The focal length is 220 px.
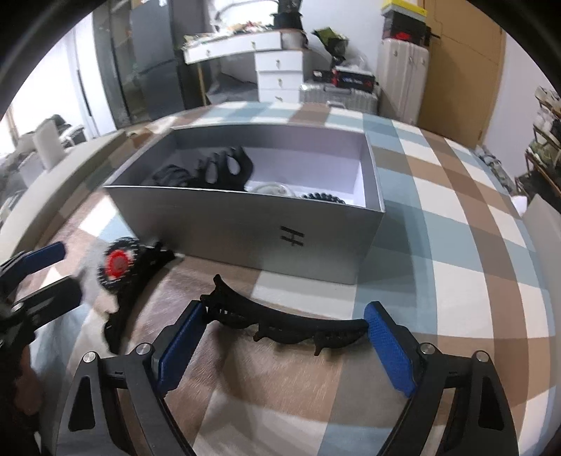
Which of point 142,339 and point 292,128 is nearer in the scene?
point 142,339

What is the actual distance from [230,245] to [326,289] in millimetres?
67

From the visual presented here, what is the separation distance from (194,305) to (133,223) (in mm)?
97

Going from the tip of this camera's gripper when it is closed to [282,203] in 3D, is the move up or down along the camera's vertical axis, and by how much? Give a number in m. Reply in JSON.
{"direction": "up", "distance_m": 0.054}

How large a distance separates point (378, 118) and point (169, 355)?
0.482 meters

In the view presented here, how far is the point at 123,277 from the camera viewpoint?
0.131 meters

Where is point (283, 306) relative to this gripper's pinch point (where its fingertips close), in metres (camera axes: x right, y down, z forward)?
(-0.003, 0.002, 0.000)

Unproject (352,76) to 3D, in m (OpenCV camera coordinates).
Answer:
(0.374, -0.951, 0.916)

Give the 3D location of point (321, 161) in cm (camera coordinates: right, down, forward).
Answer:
(3.0, -7.0, 17.5)

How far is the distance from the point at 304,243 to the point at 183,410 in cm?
12.1

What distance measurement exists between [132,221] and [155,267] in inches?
1.69

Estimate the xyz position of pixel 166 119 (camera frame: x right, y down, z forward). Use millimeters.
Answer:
(-270, -277, 369)

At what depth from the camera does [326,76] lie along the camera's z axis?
1034 millimetres

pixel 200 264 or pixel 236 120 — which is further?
pixel 236 120

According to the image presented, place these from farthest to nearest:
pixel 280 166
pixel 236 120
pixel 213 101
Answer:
pixel 213 101 > pixel 236 120 > pixel 280 166

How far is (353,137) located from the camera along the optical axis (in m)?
0.150

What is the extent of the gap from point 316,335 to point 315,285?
1.64 inches

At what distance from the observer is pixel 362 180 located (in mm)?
150

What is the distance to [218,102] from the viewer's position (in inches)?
56.90

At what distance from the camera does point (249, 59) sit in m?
1.421

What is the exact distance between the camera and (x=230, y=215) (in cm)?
10.9

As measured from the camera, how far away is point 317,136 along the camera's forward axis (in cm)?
15.8

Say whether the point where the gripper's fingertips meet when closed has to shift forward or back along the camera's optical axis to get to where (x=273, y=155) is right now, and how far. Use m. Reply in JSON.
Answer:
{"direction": "forward", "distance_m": 0.050}

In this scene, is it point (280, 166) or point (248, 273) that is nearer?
point (248, 273)

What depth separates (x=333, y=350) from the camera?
111 mm

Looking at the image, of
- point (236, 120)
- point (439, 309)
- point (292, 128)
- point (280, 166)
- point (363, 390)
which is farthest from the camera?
point (236, 120)

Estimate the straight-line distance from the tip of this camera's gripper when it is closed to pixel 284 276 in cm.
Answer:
2.0
